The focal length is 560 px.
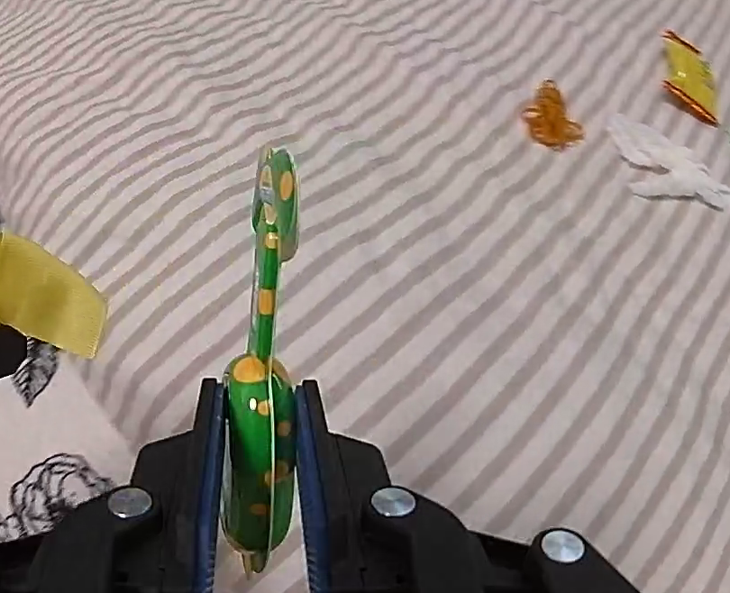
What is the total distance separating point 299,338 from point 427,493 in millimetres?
113

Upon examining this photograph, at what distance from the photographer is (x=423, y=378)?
1.000 feet

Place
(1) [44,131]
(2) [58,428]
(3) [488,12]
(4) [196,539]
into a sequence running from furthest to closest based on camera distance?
(3) [488,12], (1) [44,131], (2) [58,428], (4) [196,539]

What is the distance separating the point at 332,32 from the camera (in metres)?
0.484

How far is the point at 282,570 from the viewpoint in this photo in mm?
265

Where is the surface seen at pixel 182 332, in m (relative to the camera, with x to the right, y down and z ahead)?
(-0.109, 0.022, 0.320)

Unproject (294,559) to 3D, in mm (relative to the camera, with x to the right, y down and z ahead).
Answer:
(-32, 138, 266)

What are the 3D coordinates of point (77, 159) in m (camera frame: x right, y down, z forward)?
(-0.229, -0.111, 0.394)

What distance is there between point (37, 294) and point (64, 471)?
0.808 feet

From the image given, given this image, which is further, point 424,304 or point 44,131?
point 44,131

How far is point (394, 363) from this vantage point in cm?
30.8

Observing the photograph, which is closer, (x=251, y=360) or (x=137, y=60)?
(x=251, y=360)

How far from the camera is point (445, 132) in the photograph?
1.383ft

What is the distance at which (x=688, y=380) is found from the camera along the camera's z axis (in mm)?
324

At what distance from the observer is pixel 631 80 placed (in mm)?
441

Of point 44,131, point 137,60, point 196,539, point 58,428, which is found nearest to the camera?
point 196,539

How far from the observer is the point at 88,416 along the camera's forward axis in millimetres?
352

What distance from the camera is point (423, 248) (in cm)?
36.0

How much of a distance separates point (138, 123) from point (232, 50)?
12.5 cm

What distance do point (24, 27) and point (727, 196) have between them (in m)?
0.726

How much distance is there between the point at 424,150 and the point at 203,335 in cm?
22.0

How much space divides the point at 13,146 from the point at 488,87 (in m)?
0.423
